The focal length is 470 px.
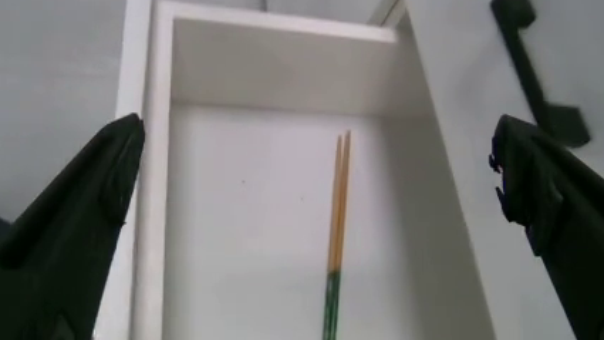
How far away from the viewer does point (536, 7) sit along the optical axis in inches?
11.27

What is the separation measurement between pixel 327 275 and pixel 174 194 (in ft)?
0.57

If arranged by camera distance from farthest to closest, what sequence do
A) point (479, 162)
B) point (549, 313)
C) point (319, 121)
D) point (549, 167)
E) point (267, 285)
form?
1. point (319, 121)
2. point (267, 285)
3. point (479, 162)
4. point (549, 313)
5. point (549, 167)

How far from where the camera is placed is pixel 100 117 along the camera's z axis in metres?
0.86

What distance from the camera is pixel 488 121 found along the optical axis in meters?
0.32

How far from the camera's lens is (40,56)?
0.89m

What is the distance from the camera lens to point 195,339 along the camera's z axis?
0.42 m

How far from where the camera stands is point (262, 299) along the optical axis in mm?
445

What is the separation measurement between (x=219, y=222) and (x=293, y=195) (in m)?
0.08

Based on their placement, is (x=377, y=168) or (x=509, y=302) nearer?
(x=509, y=302)

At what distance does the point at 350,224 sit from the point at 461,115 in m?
0.19

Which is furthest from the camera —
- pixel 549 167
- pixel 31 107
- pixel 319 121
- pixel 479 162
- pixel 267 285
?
pixel 31 107

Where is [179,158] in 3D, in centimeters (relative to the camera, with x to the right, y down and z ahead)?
(-12.9, -1.2, 48.4)

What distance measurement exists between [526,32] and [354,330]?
302 mm

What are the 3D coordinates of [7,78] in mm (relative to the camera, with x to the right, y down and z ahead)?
(-561, -173, 854)

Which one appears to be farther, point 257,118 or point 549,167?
point 257,118

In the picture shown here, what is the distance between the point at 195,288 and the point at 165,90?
0.615 feet

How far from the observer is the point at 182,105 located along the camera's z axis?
1.667 ft

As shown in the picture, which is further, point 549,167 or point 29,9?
point 29,9

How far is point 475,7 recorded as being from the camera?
0.34 m

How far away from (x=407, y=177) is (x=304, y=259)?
156mm

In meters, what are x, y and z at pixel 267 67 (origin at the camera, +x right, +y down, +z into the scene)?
(-0.036, -0.106, 0.474)

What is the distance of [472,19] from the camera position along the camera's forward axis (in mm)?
344
